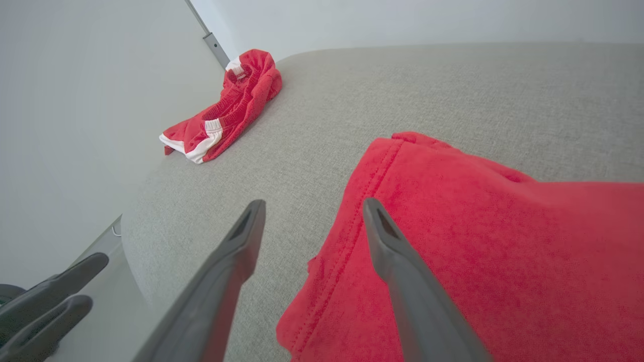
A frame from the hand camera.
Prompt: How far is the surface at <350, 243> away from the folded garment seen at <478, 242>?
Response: 5.6cm

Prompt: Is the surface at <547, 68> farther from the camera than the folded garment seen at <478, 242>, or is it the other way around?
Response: the surface at <547, 68>

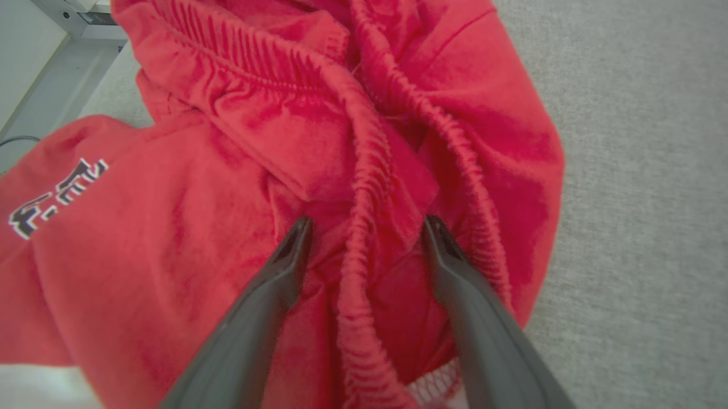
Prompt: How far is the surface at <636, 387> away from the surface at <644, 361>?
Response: 0.7cm

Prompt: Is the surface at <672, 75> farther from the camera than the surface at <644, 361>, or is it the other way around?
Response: the surface at <672, 75>

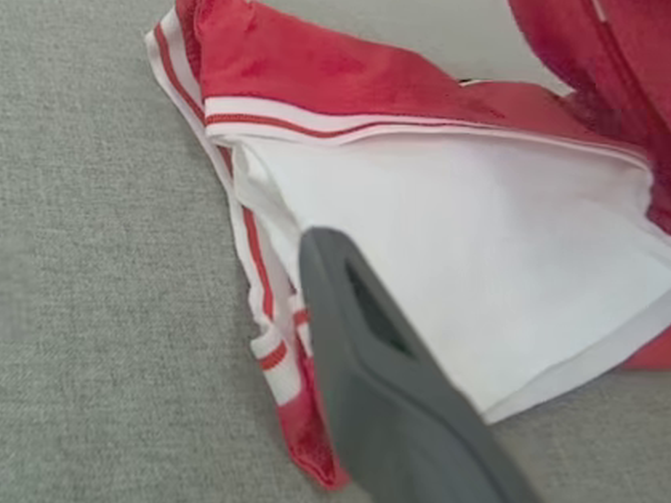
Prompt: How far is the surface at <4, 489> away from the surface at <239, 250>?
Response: 9.6cm

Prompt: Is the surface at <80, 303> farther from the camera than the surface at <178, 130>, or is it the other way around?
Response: the surface at <178, 130>

